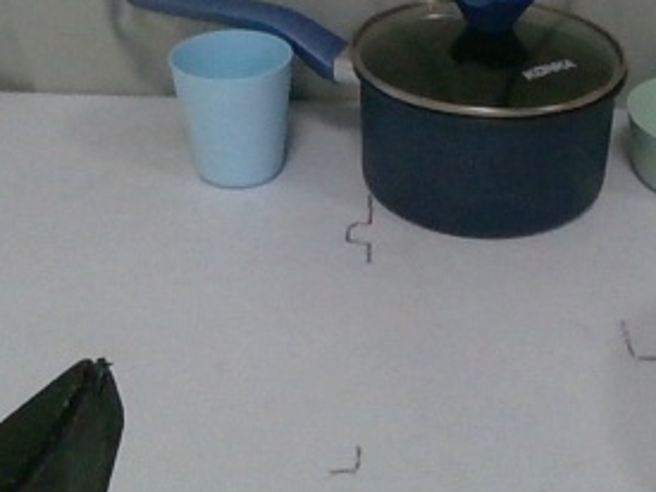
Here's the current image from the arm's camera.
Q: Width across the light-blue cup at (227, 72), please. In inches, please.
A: 2.5
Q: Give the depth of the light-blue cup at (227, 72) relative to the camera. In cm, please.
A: 63.1
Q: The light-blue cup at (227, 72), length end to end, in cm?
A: 10.4
